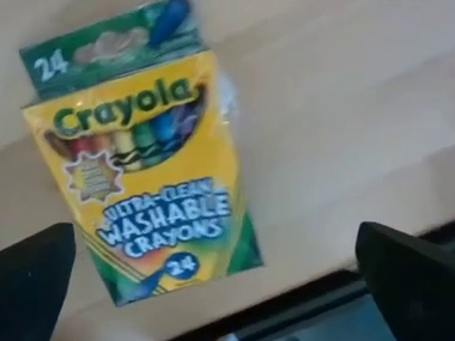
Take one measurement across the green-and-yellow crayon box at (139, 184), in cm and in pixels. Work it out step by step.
True span ≈ 6.7 cm
Opposite edges: (70, 206), (235, 155)
Apparent span = √((235 - 70)² + (206 - 155)²) = 173 px
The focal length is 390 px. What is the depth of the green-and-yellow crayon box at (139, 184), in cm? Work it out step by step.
Depth = focal length × true span / apparent span = 390 × 6.7 / 173 = 15.1 cm
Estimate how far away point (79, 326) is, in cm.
22.0
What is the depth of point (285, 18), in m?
0.161
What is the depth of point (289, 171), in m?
0.192
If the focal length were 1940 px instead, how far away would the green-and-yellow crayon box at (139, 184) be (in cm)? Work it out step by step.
Depth = focal length × true span / apparent span = 1940 × 6.7 / 173 = 75.1 cm
